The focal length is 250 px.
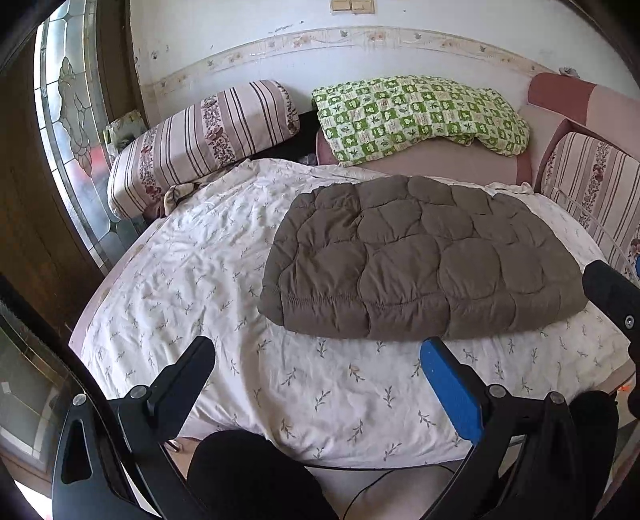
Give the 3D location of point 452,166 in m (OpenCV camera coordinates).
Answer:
(0.438, -0.328, 0.671)

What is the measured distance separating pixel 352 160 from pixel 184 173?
0.549 m

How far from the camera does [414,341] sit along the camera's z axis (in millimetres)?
296

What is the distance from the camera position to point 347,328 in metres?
0.274

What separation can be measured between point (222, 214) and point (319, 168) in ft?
1.084

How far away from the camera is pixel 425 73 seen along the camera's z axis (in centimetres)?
69.6

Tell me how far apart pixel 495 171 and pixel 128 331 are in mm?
1093

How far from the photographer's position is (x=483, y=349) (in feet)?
0.879

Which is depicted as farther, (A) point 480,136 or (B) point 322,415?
(A) point 480,136

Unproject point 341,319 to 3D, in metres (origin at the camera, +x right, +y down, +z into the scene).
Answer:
(0.025, 0.058, 0.271)

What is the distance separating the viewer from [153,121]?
2.884ft

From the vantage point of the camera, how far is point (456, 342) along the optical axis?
285mm

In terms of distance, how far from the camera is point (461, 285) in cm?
25.5

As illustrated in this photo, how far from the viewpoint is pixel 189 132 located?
2.183 feet

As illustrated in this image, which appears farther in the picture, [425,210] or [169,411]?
[425,210]

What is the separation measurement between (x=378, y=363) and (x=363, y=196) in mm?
283

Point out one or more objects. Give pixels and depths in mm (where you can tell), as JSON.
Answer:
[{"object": "green checked blanket", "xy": [420, 112], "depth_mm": 562}, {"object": "striped bolster cushion", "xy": [200, 139], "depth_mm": 652}, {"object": "brown quilted padded garment", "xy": [420, 260], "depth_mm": 284}, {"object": "white floral bedsheet", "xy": [208, 271], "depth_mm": 443}, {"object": "glass door", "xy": [71, 120]}]
